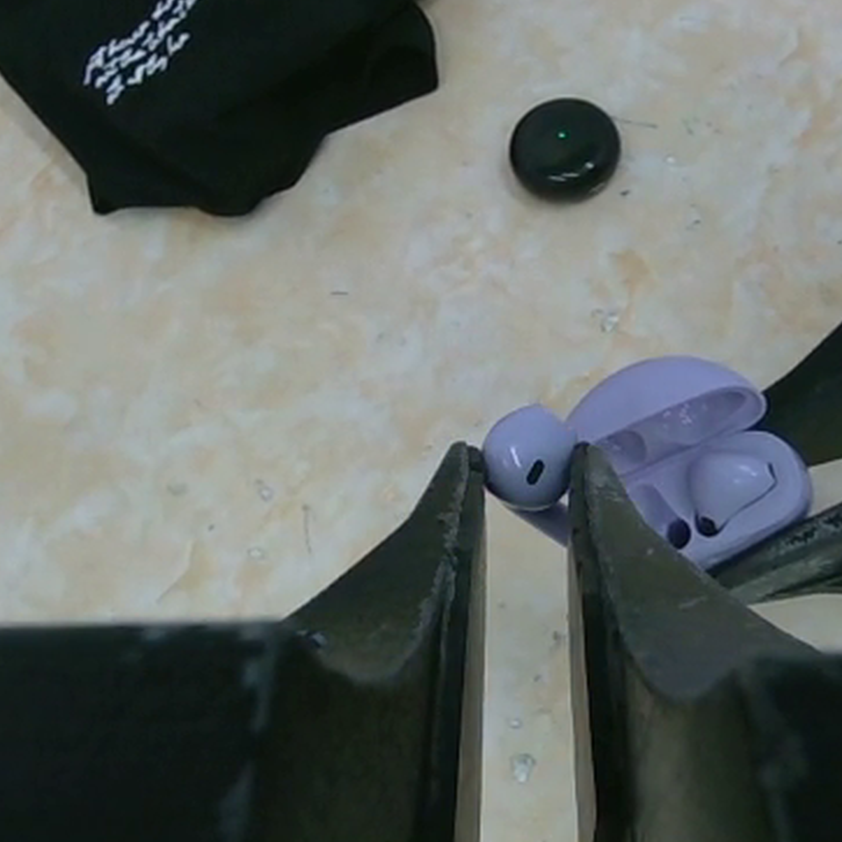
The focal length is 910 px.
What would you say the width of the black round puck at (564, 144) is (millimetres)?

47

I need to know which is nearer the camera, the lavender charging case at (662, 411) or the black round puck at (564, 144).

lavender charging case

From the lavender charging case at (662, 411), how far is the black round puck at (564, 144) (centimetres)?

22.9

